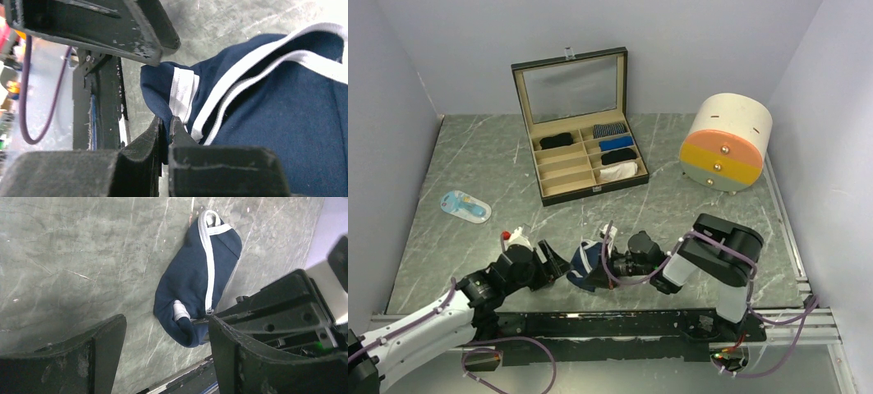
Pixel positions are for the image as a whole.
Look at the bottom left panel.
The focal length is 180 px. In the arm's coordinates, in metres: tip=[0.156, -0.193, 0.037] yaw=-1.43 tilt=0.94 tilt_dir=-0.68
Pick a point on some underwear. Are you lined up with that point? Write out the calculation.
Underwear: pixel (193, 279)
Going straight down, the gripper lands at: (145, 308)
Gap right in the picture ≈ 0.044 m
Gap up in the picture ≈ 0.026 m
Picture right, in the arm's axes = (cos(yaw), sin(yaw)) = (cos(-1.43), sin(-1.43)) = (0.140, -0.990)
Picture up, in the arm's axes = (-sin(yaw), cos(yaw)) = (0.990, 0.140)
Move = gap right · picture right + gap up · picture up = 0.044 · (0.140, -0.990) + 0.026 · (0.990, 0.140) = (0.032, -0.040) m
Goal = tip + move = (0.156, -0.193) + (0.032, -0.040) = (0.188, -0.233) m
Distance to move = √(0.032² + (-0.040)²) = 0.051 m
Lined up (within 0.02 m)? 0.051 ≥ 0.02, so no
